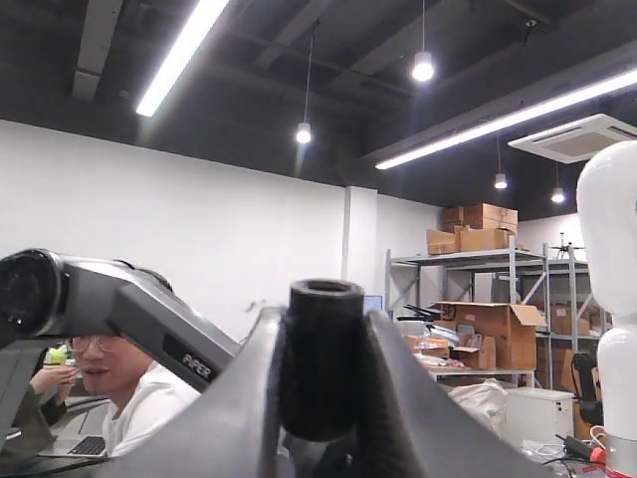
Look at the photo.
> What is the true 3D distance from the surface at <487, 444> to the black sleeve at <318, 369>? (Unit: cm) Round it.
roughly 5 cm
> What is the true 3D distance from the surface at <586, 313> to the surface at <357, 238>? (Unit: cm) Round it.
roughly 203 cm
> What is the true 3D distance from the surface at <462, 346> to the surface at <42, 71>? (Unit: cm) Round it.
roughly 363 cm
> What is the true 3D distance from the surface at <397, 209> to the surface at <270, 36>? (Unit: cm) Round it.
roughly 223 cm
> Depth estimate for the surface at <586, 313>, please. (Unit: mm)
roughly 4010 mm
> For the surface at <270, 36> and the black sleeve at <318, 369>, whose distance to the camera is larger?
the surface at <270, 36>
